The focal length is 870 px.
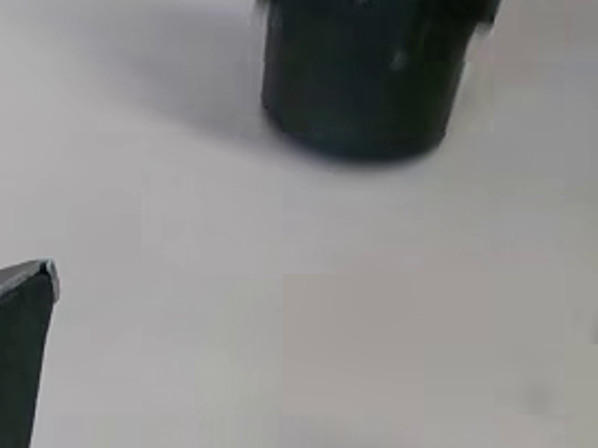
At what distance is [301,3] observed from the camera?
190 millimetres

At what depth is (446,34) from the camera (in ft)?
0.641

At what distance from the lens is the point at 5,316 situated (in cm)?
8.3

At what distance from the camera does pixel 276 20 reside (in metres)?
0.203

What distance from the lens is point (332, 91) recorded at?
20.4cm

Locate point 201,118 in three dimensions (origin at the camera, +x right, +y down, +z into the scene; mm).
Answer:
(-26, -28, 233)

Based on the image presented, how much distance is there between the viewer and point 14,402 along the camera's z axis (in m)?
0.086

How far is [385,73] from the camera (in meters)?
0.198

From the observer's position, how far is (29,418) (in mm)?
92

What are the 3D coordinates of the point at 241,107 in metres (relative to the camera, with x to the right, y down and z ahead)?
(-0.016, -0.032, 0.238)

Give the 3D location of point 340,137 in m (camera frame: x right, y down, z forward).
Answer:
(0.010, -0.021, 0.213)

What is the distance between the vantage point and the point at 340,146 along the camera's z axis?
215mm
